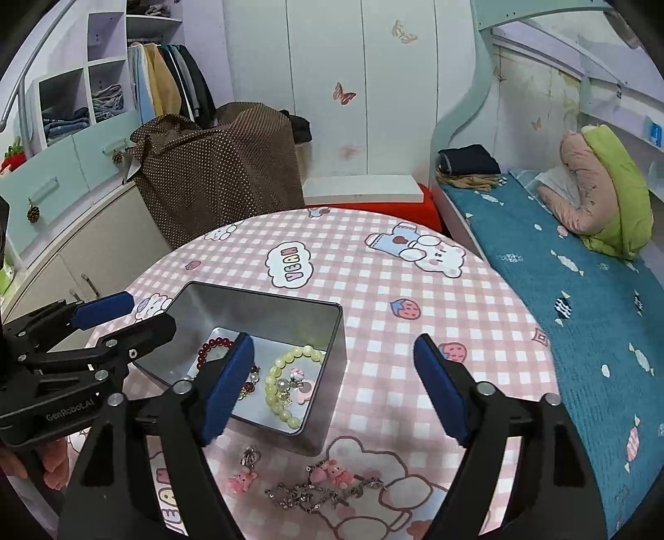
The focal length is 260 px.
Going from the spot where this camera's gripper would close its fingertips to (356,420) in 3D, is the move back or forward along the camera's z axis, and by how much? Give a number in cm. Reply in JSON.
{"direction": "forward", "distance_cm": 3.8}

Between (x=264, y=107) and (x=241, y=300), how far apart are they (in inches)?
40.65

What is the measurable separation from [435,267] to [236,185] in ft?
2.150

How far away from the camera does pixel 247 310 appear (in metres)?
0.207

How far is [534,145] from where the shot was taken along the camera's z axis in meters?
1.086

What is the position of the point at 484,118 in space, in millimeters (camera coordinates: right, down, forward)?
(871, -870, 1082)

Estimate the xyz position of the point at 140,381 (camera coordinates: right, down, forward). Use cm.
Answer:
(-20.0, 11.6, 19.3)

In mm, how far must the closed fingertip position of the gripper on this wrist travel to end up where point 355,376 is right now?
87

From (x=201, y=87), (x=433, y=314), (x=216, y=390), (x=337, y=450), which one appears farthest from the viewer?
(x=201, y=87)

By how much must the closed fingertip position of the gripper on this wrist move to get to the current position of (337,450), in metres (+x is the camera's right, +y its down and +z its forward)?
(0.003, 0.092, 0.021)

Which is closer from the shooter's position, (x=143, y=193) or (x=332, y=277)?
(x=332, y=277)

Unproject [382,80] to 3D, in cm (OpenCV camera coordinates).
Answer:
(26.7, -100.3, 106.3)

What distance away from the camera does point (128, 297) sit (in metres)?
0.153

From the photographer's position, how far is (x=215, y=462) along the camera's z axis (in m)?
0.140

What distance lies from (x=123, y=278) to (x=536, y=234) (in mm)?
1597

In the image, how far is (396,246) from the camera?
32.9 cm

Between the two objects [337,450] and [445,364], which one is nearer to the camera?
[445,364]

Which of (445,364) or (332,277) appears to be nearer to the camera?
(445,364)

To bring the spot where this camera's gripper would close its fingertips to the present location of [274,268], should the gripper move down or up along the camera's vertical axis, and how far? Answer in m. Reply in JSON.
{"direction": "up", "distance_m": 0.039}

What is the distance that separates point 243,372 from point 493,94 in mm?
1663

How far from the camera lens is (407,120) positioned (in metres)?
1.191

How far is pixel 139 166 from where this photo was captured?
0.700 m

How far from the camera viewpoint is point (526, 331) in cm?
20.1

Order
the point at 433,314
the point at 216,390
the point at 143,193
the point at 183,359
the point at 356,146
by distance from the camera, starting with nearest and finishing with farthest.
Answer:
the point at 216,390 → the point at 183,359 → the point at 433,314 → the point at 143,193 → the point at 356,146

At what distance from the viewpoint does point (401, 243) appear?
33.4 centimetres

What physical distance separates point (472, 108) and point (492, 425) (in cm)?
155.7

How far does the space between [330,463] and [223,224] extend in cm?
77.5
